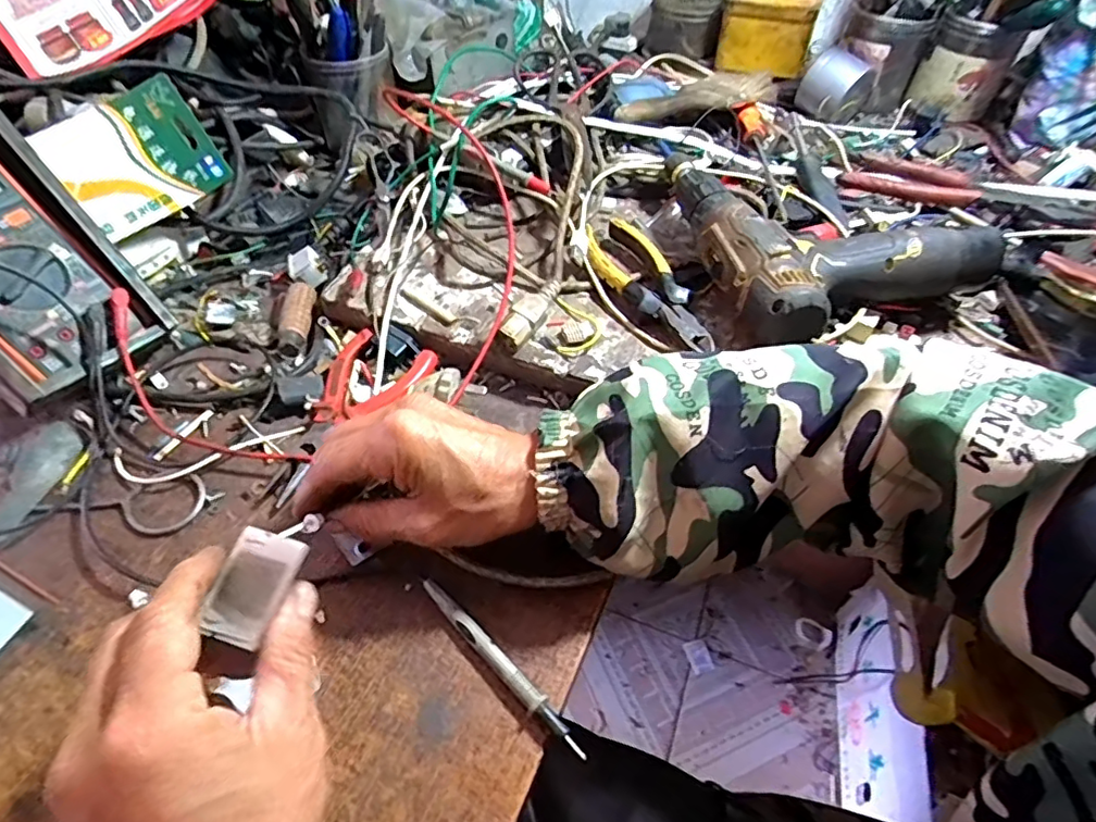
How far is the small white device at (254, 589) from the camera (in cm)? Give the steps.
Edges: (280, 535), (222, 642)
Actual size across the line of sight ~ 5.2 cm
Size in pixels = sqrt((280 - 222)**2 + (642 - 535)**2) = 122 px
Focal length ~ 610 px
Depth = focal length * actual size / size in pixels = 610 * 5.2 / 122 = 26.0 cm
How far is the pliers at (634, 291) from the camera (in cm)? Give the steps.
Edges: (586, 229), (715, 345)
Actual size across the line of sight ~ 12.9 cm
Size in pixels = sqrt((715 - 586)**2 + (345 - 229)**2) = 173 px
Depth = focal length * actual size / size in pixels = 610 * 12.9 / 173 = 45.5 cm
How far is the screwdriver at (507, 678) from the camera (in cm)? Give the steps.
Edges: (421, 582), (587, 756)
Actual size across the line of sight ~ 12.8 cm
Size in pixels = sqrt((587 - 421)**2 + (756 - 582)**2) = 240 px
Depth = focal length * actual size / size in pixels = 610 * 12.8 / 240 = 32.5 cm
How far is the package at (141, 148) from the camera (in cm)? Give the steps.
Edges: (68, 192), (193, 110)
Actual size across the line of sight ~ 11.2 cm
Size in pixels = sqrt((193 - 68)**2 + (192 - 110)**2) = 149 px
Depth = focal length * actual size / size in pixels = 610 * 11.2 / 149 = 45.9 cm
